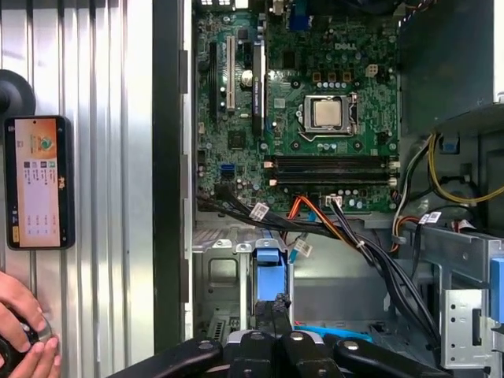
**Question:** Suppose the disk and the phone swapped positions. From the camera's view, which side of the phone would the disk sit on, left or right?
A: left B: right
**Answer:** A

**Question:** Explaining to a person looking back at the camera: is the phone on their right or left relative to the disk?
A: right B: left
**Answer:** A

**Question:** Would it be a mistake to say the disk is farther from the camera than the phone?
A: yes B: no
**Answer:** A

